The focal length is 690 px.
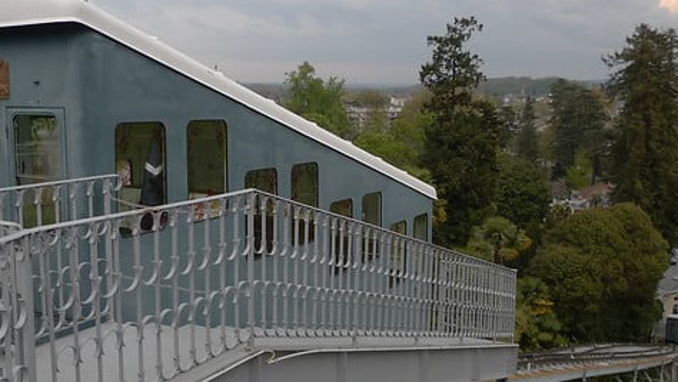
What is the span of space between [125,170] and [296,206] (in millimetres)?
1911

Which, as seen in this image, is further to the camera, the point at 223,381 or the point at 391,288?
the point at 391,288

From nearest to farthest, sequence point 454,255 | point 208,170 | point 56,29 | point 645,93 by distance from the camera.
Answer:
point 56,29, point 208,170, point 454,255, point 645,93

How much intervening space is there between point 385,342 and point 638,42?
40.8 meters

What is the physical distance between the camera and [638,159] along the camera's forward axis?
4121 cm

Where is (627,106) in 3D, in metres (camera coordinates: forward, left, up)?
(42.87, -17.72, 5.18)

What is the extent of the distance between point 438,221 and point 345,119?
49.9 ft

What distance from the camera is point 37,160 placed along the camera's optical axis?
6.37 metres

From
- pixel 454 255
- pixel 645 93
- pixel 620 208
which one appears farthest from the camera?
pixel 645 93

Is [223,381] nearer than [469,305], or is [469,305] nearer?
[223,381]

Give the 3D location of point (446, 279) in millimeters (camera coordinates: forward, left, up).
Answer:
(9250, -1440, -1184)

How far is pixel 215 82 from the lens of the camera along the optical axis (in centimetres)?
689

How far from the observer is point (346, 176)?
9.04 meters

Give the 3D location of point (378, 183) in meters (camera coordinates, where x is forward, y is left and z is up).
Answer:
(9.92, -0.56, 0.10)

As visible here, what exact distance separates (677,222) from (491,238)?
1559 cm

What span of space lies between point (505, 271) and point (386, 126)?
3539cm

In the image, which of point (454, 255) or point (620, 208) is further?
point (620, 208)

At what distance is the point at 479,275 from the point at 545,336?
2002 centimetres

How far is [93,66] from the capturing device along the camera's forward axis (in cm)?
596

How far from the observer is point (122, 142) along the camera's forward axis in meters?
6.33

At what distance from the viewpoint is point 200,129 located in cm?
689

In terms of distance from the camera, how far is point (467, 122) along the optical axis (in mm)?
36904

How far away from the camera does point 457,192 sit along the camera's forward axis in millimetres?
36518
